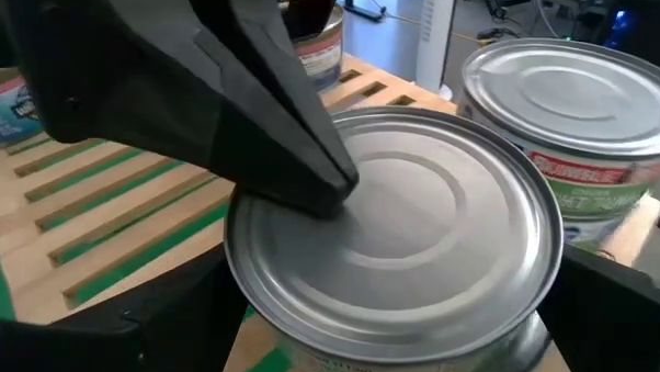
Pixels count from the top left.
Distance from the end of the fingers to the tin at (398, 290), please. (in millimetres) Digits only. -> 31
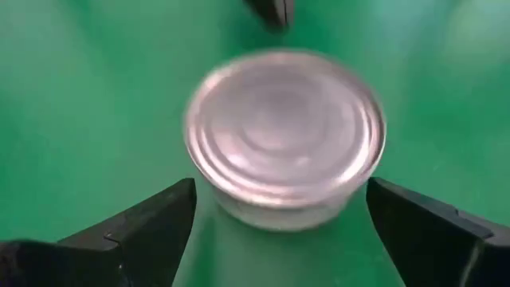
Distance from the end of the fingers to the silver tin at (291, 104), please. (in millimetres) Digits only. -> 36
